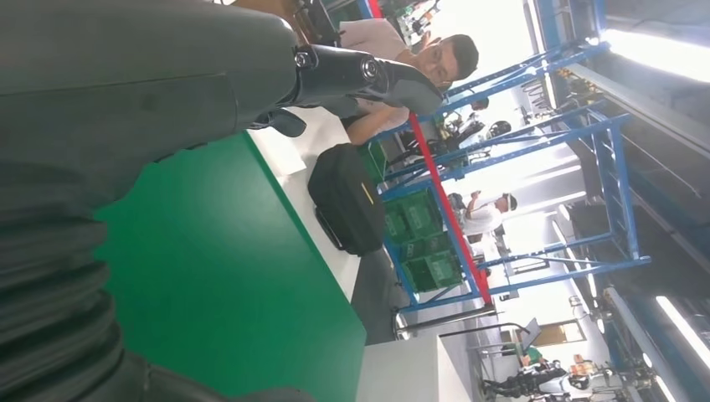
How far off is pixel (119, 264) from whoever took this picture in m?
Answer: 0.385
